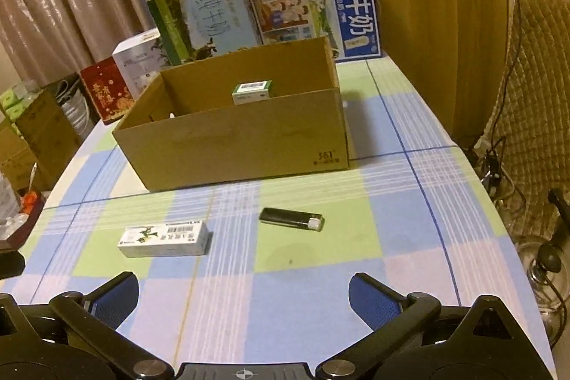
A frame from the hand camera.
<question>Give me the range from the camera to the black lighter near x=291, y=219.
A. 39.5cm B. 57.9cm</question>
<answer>A</answer>
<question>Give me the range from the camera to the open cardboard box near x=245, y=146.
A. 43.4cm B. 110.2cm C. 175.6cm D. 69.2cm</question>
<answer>A</answer>
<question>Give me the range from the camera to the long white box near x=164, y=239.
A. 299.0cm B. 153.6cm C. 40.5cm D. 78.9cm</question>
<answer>C</answer>
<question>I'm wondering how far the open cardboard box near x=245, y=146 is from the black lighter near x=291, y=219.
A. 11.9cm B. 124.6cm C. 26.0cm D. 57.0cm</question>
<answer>A</answer>
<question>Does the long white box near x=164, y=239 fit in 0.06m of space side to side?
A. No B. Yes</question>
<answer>B</answer>
